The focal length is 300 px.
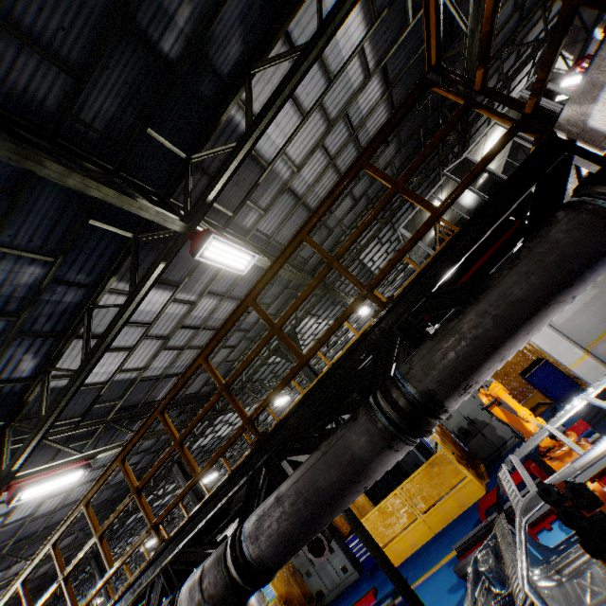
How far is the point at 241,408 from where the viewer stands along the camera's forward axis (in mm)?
3541

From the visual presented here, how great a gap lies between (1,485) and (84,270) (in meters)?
5.59

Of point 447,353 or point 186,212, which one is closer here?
point 447,353

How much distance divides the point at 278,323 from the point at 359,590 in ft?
37.6

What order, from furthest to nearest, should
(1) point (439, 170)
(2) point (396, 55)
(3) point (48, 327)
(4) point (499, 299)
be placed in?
(1) point (439, 170) > (2) point (396, 55) > (3) point (48, 327) > (4) point (499, 299)

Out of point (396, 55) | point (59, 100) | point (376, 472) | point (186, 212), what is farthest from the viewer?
point (396, 55)

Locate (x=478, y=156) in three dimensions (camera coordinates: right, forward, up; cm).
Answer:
(626, 1080, 521)

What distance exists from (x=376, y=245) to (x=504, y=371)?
8.16 m

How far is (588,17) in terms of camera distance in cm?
1242

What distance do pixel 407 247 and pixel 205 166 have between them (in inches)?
198

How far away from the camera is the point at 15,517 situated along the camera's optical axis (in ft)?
34.4

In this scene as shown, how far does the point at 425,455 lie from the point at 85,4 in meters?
18.3

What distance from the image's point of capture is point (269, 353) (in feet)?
43.3

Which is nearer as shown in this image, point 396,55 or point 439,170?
point 396,55

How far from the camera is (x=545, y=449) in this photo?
613 centimetres

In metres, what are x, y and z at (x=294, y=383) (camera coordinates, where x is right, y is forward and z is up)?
(-0.20, 7.54, -1.99)

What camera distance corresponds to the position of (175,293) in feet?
26.6

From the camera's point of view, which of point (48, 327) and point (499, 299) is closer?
point (499, 299)

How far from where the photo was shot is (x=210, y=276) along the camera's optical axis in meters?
8.74

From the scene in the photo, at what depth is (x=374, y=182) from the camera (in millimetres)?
11180

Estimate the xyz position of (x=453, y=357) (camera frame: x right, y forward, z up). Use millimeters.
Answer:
(1066, 2152, -387)

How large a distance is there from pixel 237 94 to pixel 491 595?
8.97m

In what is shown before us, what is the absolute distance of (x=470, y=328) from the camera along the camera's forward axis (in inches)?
84.3
